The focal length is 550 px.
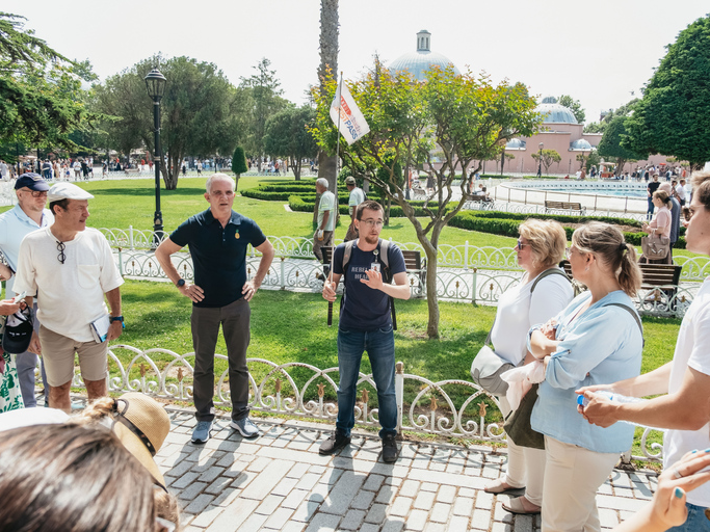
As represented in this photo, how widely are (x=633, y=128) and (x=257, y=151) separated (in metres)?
35.6

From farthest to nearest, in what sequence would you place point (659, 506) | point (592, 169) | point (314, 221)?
point (592, 169)
point (314, 221)
point (659, 506)

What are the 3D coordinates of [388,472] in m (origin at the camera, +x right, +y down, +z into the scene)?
(0.25, 1.52, 4.03)

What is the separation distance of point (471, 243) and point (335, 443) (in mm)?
11890

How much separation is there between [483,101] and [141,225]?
14418mm

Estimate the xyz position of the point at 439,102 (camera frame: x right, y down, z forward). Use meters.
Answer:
(1.06, -2.06, 6.88)

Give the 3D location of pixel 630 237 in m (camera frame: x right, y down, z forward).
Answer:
(8.07, -0.84, 15.89)

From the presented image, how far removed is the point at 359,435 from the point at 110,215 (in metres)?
18.8

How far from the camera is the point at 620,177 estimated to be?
60921mm

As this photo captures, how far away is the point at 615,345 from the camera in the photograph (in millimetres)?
2515

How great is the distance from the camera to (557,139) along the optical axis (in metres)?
73.2

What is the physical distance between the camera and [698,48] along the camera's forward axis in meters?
32.2

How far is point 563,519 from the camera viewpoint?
2.64 metres

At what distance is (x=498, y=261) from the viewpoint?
12074mm

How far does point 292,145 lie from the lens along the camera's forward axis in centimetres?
4133

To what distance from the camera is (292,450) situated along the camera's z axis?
4340mm

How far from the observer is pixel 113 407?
144cm

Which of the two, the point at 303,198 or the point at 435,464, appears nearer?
the point at 435,464

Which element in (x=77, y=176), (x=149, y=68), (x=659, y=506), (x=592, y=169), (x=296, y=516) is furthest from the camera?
(x=592, y=169)

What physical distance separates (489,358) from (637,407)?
56.8 inches

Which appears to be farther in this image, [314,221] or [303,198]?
[303,198]

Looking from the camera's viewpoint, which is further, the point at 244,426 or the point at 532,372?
the point at 244,426

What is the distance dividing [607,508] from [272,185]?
1177 inches
